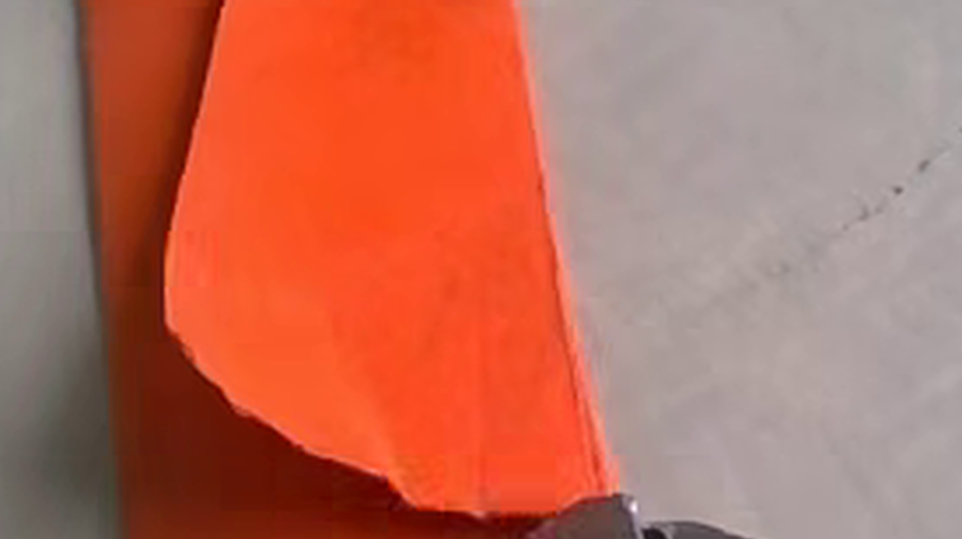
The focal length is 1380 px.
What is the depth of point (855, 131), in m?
0.132
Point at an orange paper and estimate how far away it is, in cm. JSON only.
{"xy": [351, 257], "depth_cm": 12.2}
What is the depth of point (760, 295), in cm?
12.3
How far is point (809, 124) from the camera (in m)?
0.133
